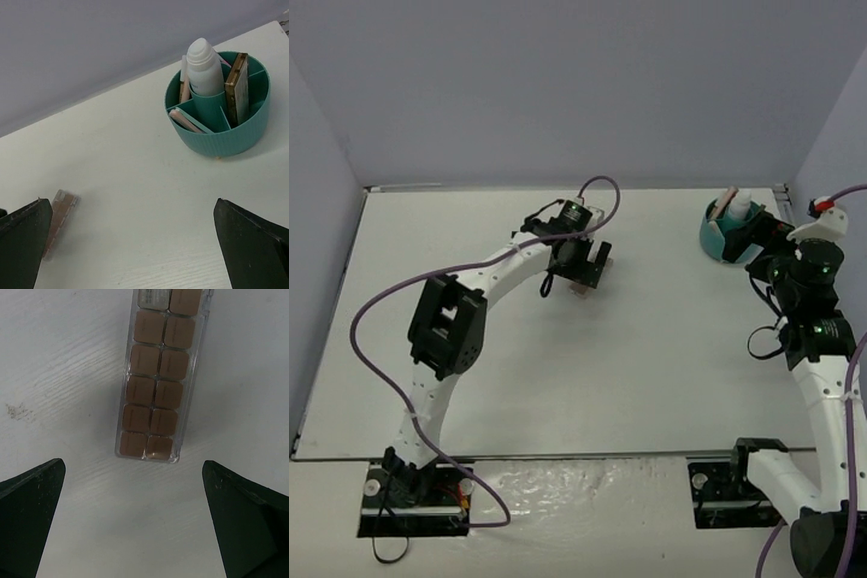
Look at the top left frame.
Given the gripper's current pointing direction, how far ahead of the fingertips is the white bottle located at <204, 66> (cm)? ~22.6 centimetres
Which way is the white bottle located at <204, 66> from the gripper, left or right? right
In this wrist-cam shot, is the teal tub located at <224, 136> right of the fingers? yes
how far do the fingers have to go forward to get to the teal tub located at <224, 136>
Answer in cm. ~18.8 centimetres
